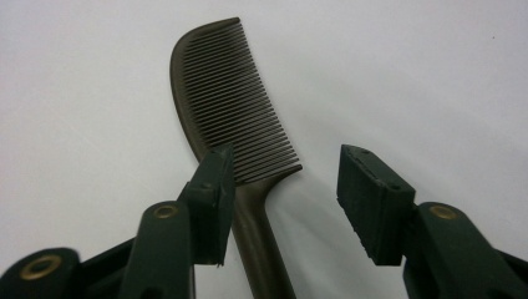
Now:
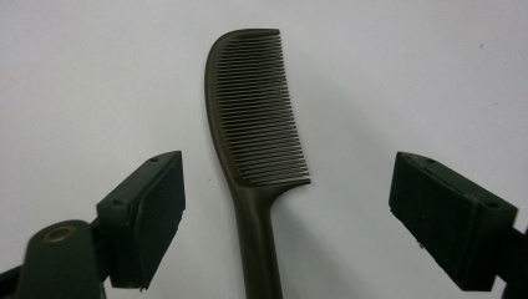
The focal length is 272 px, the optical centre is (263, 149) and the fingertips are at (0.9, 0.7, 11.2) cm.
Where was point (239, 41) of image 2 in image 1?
[200, 39]
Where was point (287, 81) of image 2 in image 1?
[257, 68]
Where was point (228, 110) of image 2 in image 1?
[200, 107]
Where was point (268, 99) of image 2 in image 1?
[241, 90]
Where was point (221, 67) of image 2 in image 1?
[185, 68]
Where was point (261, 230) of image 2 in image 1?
[257, 230]
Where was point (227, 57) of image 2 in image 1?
[190, 57]
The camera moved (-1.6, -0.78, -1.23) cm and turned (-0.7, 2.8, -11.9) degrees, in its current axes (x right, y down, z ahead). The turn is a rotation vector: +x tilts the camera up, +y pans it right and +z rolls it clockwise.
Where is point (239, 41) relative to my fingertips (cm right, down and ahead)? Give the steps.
In image 1: (200, 39)
Lens distortion: small
Corrected for the turn = (200, 39) rotated by (0.7, -2.8, 11.9) degrees = (210, 22)
Disparity in x = 210 - 239 = -29 px
Pixels from centre = 210 - 263 = -53 px
Depth = (focal length * move right - pixels from centre * move ahead) / disparity = (272 * (-1.6) - (-53) * (-1.23)) / (-29) = (-435.2 - 65.19) / (-29) = -500.39 / (-29) = 17.3 cm
Right of the camera = (x - centre x) * depth / focal length = (239 - 263) * 17.3 / 272 = -1.5 cm
Down from the camera = (y - centre y) * depth / focal length = (41 - 149) * 17.3 / 272 = -6.9 cm
From the fingertips = (right, down, depth) - fingertips = (-1.5, -6.9, 17.3) - (0.9, 0.7, 11.2) = (-2.4, -7.6, 6.1) cm
Would closing now pinch that exact spot? no
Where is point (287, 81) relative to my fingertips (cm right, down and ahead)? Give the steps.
In image 1: (257, 68)
Lens distortion: small
Corrected for the turn = (257, 68) rotated by (0.7, -2.8, 11.9) degrees = (261, 63)
Disparity in x = 261 - 287 = -26 px
Pixels from centre = 261 - 263 = -2 px
Depth = (focal length * move right - pixels from centre * move ahead) / disparity = (272 * (-1.6) - (-2) * (-1.23)) / (-26) = (-435.2 - 2.46) / (-26) = -437.66 / (-26) = 16.8 cm
Right of the camera = (x - centre x) * depth / focal length = (287 - 263) * 16.8 / 272 = 1.5 cm
Down from the camera = (y - centre y) * depth / focal length = (81 - 149) * 16.8 / 272 = -4.2 cm
From the fingertips = (right, down, depth) - fingertips = (1.5, -4.2, 16.8) - (0.9, 0.7, 11.2) = (0.6, -4.9, 5.6) cm
Would closing now pinch that exact spot? no
